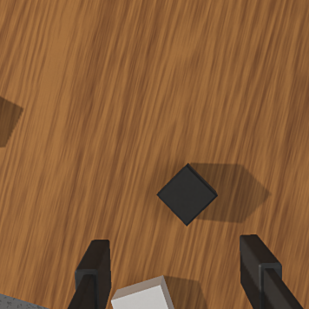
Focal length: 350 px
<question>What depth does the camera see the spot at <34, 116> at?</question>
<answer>~265 millimetres.</answer>
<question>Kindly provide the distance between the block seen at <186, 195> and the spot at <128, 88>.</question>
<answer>~89 millimetres.</answer>
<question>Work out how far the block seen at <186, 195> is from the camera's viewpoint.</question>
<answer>~224 millimetres.</answer>
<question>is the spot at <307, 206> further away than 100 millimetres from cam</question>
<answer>Yes.</answer>
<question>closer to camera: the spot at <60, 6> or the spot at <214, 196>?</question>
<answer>The spot at <214, 196>.</answer>
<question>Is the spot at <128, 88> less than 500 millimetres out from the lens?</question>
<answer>Yes.</answer>
